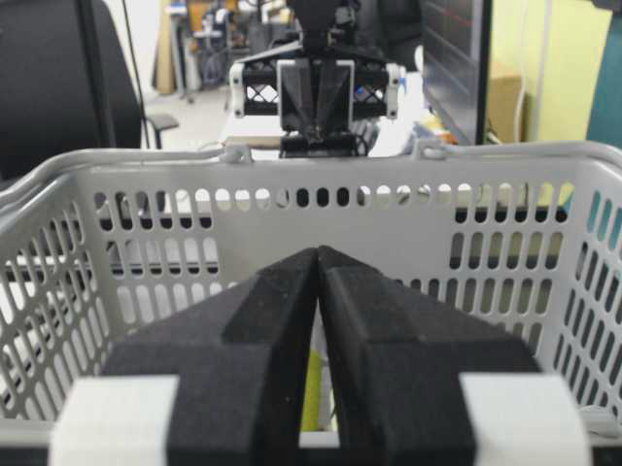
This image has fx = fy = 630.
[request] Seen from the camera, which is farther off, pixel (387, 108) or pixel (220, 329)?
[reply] pixel (387, 108)
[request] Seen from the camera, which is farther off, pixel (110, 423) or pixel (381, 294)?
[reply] pixel (381, 294)
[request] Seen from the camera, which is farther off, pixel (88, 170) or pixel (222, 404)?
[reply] pixel (88, 170)
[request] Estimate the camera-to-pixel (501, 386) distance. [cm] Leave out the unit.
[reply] 8.0
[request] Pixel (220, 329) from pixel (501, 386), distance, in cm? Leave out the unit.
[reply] 4.1
